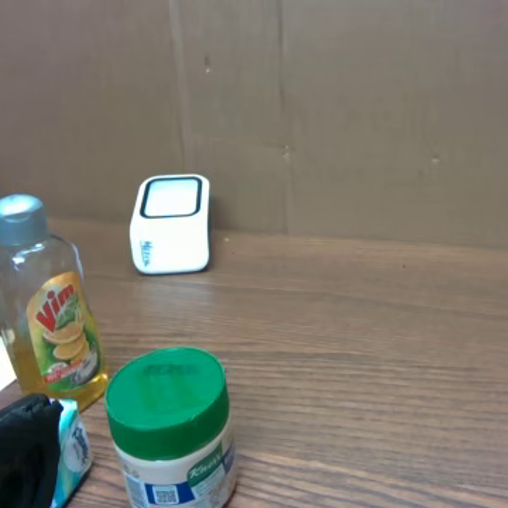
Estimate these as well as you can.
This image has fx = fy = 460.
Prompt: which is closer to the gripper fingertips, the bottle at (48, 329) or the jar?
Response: the jar

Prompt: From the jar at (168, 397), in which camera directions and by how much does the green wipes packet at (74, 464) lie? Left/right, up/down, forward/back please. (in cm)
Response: left: 6.9cm / down: 5.4cm / forward: 3.5cm

